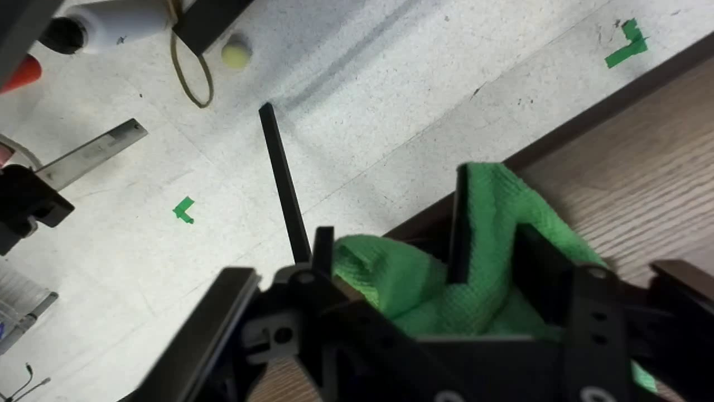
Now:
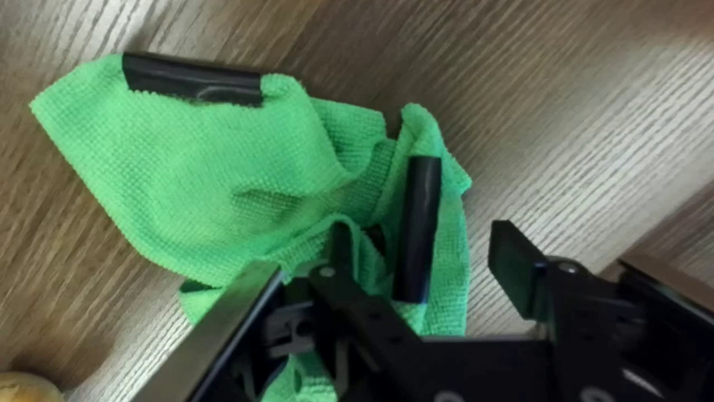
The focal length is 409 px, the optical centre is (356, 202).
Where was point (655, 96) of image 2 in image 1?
out of view
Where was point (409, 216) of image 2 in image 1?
moved
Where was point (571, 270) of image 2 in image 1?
on the gripper
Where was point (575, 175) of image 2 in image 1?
out of view
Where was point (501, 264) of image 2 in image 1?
on the gripper
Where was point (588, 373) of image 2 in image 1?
on the gripper
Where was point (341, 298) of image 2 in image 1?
on the gripper
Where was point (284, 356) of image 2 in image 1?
on the gripper
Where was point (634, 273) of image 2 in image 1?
on the gripper
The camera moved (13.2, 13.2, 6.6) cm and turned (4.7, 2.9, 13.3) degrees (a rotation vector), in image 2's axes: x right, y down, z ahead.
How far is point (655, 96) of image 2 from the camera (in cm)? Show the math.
In image 1: out of view, so can't triangulate
Depth by eye: about 16.4 cm
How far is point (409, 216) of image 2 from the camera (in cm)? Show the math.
In image 1: it moved, so can't triangulate
Depth by eye: about 15.1 cm
